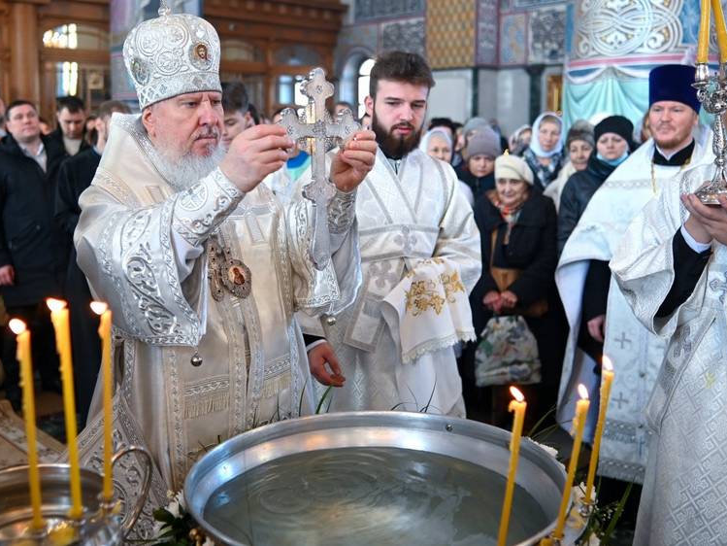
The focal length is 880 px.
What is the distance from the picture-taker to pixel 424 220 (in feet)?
10.8

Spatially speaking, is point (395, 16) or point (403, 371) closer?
point (403, 371)

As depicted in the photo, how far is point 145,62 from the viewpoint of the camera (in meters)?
2.03

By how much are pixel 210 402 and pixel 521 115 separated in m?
12.7

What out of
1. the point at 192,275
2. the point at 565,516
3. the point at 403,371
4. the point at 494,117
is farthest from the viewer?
the point at 494,117

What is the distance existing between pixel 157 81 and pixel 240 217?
0.36 meters

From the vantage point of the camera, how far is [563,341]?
4.71 metres

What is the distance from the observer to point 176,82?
6.60ft

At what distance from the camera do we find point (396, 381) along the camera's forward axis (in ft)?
10.6

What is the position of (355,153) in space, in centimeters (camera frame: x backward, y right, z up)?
(-183, -2, 25)

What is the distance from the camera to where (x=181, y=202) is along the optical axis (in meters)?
1.71

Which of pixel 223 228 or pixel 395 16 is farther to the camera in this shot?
pixel 395 16

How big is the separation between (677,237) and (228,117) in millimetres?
2479

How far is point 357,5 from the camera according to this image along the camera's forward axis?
1588 centimetres

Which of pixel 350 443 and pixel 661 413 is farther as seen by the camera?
pixel 661 413

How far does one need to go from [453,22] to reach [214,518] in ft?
44.9

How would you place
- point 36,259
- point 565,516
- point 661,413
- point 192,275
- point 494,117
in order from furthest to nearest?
point 494,117
point 36,259
point 661,413
point 192,275
point 565,516

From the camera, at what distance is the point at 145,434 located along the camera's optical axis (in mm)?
1989

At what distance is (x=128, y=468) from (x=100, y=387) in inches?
12.5

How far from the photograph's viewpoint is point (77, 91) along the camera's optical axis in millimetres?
12763

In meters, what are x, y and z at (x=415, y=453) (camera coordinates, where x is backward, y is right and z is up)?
(-1.55, 0.09, -0.32)

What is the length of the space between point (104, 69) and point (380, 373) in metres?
11.1

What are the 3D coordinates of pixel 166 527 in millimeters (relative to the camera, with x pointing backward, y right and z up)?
(-1393, -310, -399)
